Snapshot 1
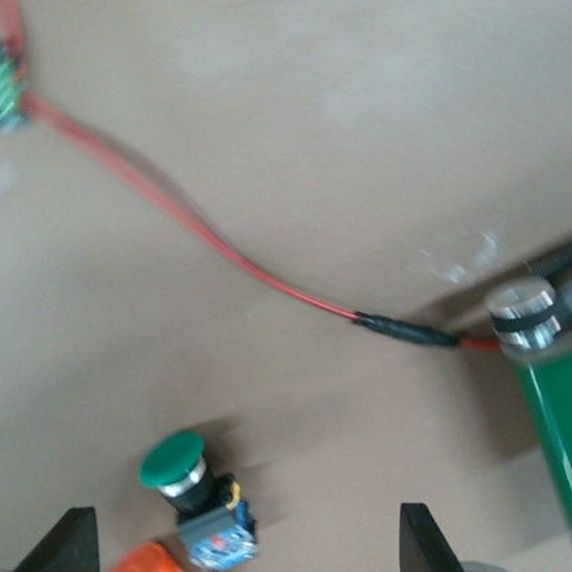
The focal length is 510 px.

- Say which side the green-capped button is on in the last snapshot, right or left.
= left
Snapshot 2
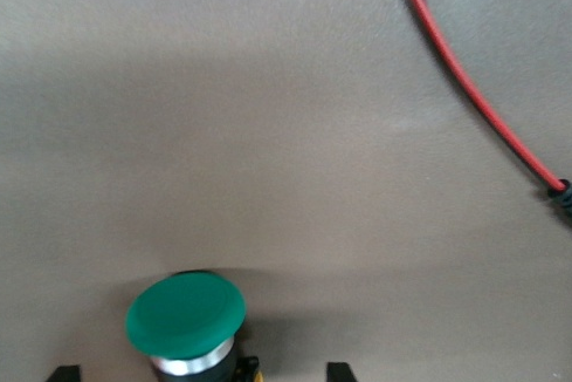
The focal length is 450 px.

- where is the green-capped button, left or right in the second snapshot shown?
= left
